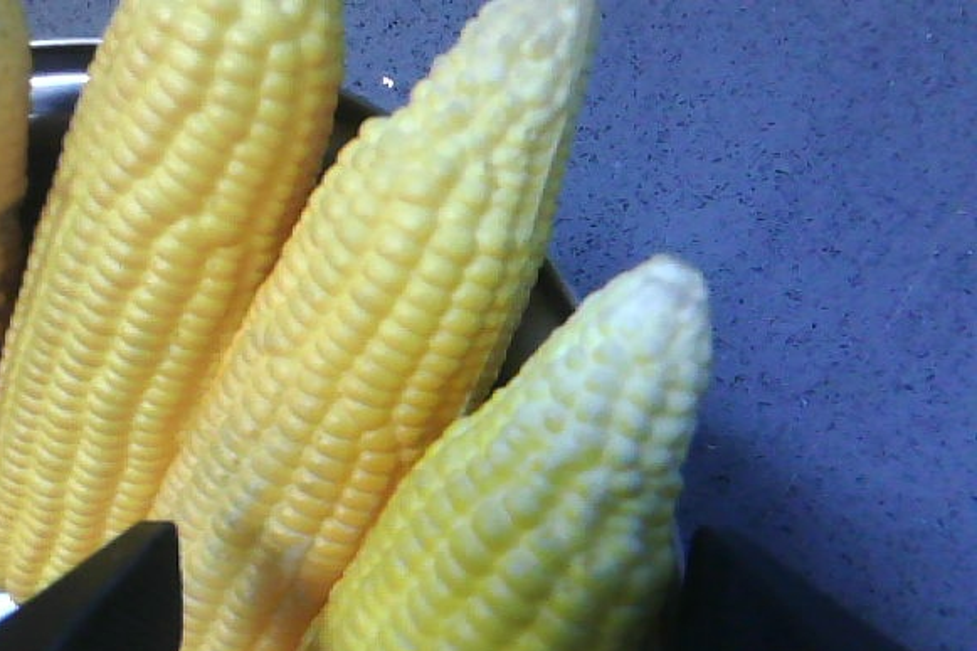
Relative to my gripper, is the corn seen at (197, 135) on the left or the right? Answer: left
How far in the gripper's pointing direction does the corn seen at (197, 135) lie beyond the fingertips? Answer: 0.041 meters
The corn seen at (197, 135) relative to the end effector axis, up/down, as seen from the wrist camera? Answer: 0.059 meters up
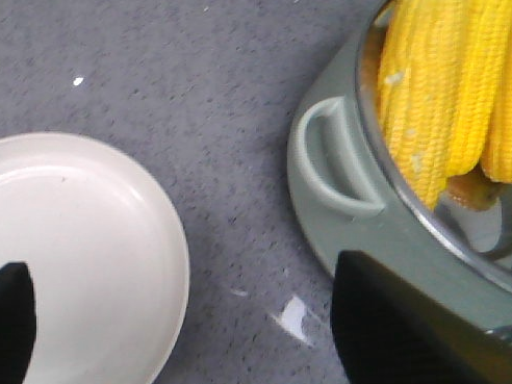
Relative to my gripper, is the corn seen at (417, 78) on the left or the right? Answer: right
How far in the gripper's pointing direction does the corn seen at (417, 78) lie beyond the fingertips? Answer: 0.188 meters
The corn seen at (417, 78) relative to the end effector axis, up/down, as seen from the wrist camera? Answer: 0.008 meters up
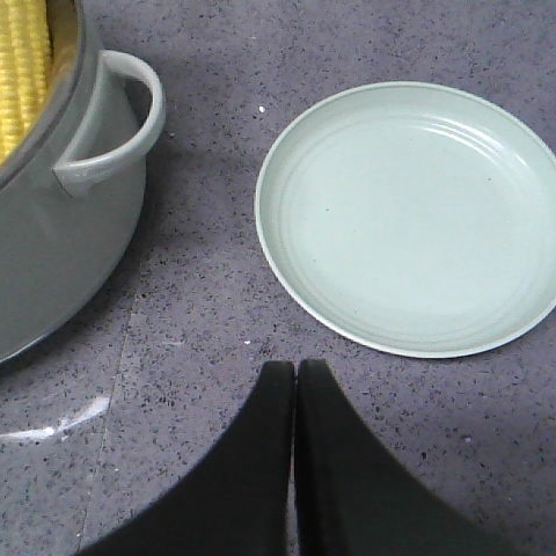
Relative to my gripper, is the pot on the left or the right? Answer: left
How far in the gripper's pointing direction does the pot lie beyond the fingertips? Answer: 0.138 meters
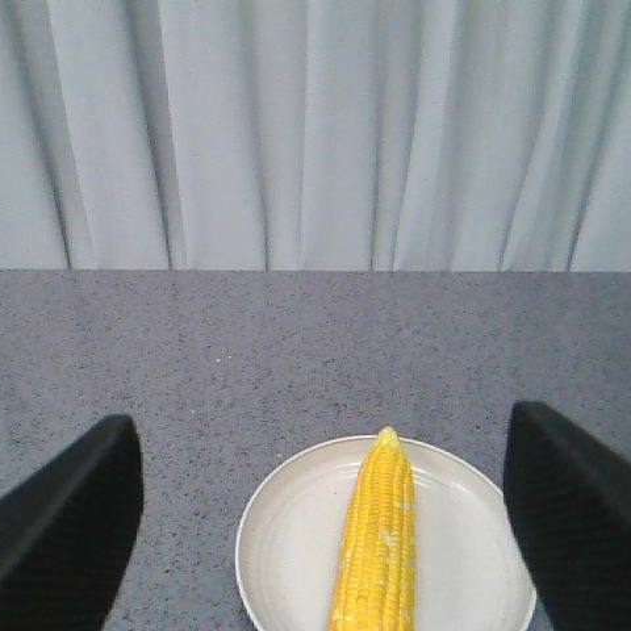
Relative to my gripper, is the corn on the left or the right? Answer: right
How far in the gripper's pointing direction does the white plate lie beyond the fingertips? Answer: 0.229 meters
